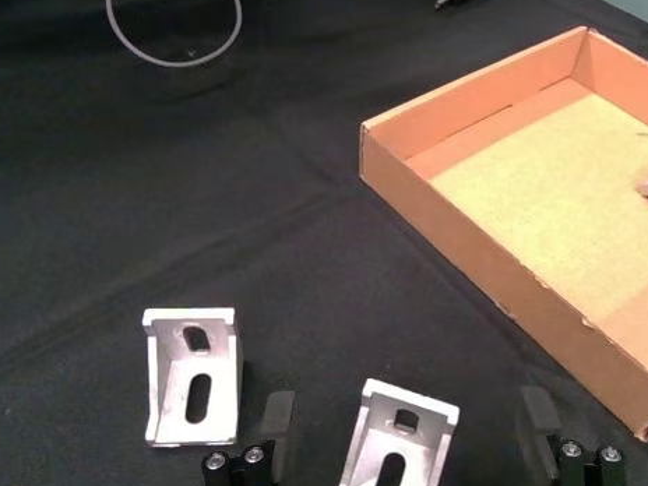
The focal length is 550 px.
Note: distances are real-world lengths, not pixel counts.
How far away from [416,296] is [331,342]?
50 millimetres

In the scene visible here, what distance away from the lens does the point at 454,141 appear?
34.8 centimetres

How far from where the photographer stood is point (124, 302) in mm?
275

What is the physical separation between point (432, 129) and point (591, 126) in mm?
119

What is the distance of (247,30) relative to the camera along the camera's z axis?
17.02 inches

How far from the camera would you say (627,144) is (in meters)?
0.348

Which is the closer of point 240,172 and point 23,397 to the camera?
point 23,397

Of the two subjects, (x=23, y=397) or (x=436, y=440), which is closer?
(x=436, y=440)

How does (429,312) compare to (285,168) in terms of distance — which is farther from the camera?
(285,168)

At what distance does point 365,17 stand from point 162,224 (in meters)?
0.260

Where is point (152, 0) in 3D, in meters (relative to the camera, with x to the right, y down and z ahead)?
(-0.141, -0.200, 0.454)

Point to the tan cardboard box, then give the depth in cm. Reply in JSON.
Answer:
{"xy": [507, 284], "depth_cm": 25.5}

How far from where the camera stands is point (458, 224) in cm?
26.5

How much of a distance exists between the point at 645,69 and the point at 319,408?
0.306 meters

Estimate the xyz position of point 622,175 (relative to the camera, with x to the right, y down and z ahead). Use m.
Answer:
(0.187, -0.042, 0.329)

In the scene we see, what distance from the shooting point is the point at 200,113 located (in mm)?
365

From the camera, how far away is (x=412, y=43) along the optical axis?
0.425 meters

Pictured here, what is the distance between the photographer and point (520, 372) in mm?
249
